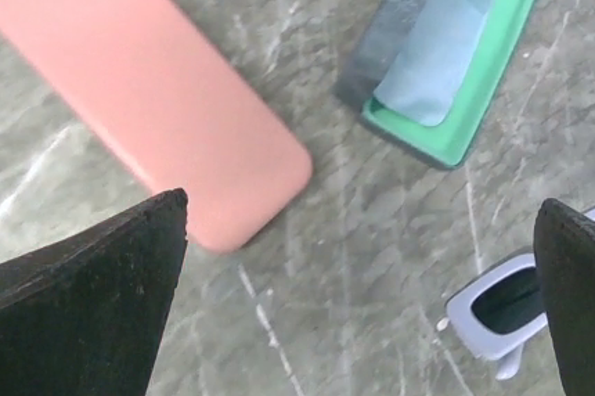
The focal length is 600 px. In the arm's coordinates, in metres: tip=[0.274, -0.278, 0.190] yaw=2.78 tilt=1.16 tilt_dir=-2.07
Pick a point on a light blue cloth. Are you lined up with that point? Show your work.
Light blue cloth: at (419, 87)
Where the gripper would land if lowered vertically: (268, 250)
Gap right in the image ≈ 0.078 m
Gap up in the image ≈ 0.094 m
Image right, in the arm's axes = (cos(yaw), sin(yaw)) = (cos(2.78), sin(2.78)) = (-0.935, 0.354)
Image up, in the arm's axes = (-sin(yaw), cos(yaw)) = (-0.354, -0.935)
Move = gap right × image right + gap up × image up = 0.078 × (-0.935, 0.354) + 0.094 × (-0.354, -0.935) = (-0.106, -0.060) m
Target = tip + move = (0.274, -0.278) + (-0.106, -0.060) = (0.168, -0.338) m
Distance to move = √((-0.106)² + (-0.060)²) = 0.122 m
Lined up (within 0.02 m)? 0.122 ≥ 0.02, so no
